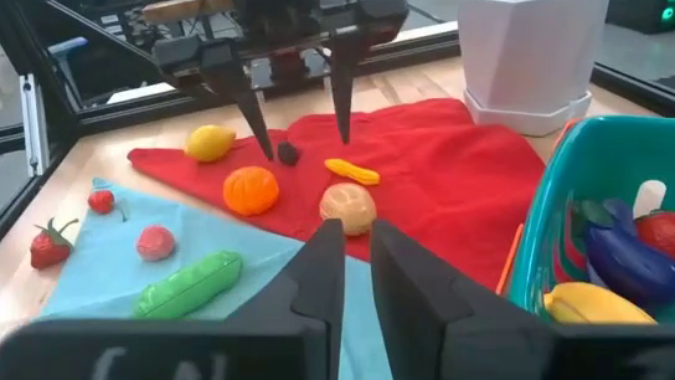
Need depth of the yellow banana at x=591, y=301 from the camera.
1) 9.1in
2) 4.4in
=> 1
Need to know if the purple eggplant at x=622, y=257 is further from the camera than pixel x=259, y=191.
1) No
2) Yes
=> 1
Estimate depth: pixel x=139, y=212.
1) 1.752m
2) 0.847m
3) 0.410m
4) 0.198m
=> 3
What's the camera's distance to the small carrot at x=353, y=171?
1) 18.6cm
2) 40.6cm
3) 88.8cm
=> 2
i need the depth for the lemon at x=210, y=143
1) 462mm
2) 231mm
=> 1
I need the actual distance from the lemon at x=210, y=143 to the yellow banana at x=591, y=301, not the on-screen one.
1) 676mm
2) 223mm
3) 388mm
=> 3
